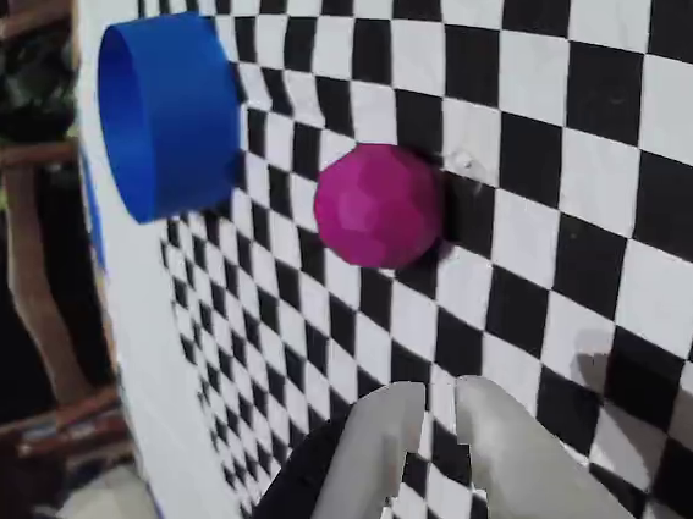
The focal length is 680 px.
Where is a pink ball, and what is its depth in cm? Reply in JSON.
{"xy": [378, 202], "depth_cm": 16.2}
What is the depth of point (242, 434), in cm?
37.1
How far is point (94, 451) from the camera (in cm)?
134.9
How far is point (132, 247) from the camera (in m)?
0.466
